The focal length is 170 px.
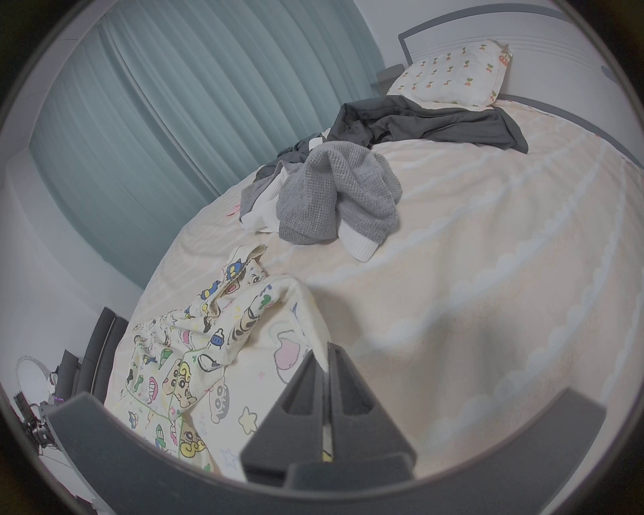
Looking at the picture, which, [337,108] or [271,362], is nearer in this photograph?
[271,362]

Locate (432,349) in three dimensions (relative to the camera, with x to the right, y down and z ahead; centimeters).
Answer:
(7.7, 6.4, 9.9)

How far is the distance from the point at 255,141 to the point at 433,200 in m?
1.346

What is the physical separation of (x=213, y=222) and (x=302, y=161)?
1.687 feet

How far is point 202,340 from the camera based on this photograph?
169mm

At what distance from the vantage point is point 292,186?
0.206 meters

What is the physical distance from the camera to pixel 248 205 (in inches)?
13.07

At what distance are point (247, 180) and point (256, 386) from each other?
1.012m

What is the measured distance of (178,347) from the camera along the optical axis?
0.644ft

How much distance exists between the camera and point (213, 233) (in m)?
0.498

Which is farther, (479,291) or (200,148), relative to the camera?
(200,148)

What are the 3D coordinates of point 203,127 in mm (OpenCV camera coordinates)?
(-838, -925, 906)

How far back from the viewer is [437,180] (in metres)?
0.204

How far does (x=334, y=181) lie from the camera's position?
17.9 centimetres

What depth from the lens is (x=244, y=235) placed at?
1.167ft

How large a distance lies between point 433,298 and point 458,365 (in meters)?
0.053

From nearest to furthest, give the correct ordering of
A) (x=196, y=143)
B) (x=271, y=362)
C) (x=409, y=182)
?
(x=271, y=362) < (x=409, y=182) < (x=196, y=143)

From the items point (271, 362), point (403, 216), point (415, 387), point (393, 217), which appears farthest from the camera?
point (403, 216)

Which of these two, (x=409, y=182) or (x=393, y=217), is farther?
(x=409, y=182)

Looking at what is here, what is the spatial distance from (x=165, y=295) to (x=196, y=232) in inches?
14.88

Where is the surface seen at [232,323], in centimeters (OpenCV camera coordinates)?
(-8.1, 6.0, 14.2)

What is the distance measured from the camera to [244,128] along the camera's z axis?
1.005 metres

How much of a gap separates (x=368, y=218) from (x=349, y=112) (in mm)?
337
